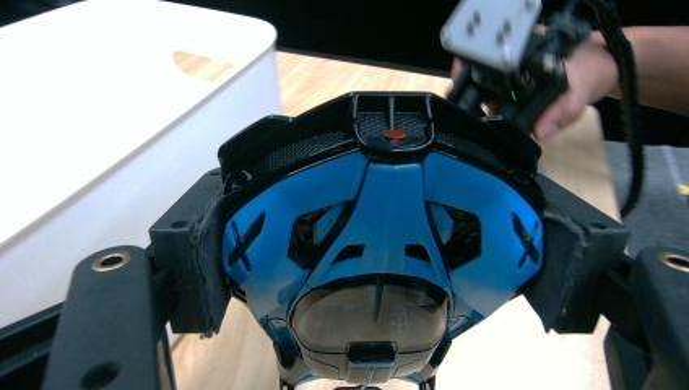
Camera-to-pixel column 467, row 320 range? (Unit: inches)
The depth of pixel column 467, row 320 is 3.5 inches.

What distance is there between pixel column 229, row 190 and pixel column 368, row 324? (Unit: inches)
From pixel column 229, row 190 to pixel column 368, row 324 it is 1.8 inches.

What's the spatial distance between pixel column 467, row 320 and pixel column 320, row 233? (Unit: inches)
distance from pixel column 467, row 320 to pixel column 320, row 233 is roughly 1.8 inches

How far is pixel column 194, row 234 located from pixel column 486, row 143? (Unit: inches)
The distance of pixel column 194, row 234 from pixel column 486, row 143 is about 2.6 inches.

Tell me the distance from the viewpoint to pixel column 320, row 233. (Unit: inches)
Along the camera's viewing axis, pixel column 320, row 233 is 3.0 inches out.

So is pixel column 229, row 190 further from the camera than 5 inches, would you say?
No

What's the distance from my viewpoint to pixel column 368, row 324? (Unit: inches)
Along the camera's viewing axis, pixel column 368, row 324 is 3.3 inches out.

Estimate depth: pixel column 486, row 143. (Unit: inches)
The distance between the lens and pixel column 486, row 143 is 3.1 inches.

